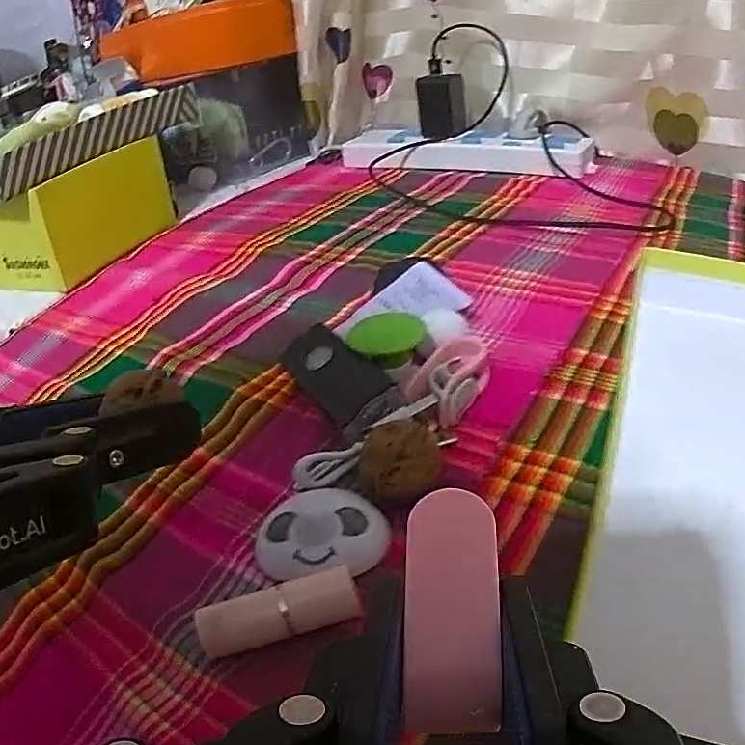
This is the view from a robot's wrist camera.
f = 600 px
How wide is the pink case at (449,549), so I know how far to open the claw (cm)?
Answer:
~1.7 centimeters
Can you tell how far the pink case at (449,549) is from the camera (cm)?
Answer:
~11.4 centimeters
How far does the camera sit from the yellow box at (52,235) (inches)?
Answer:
~15.0 inches
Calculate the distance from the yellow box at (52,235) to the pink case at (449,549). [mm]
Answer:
~454 millimeters
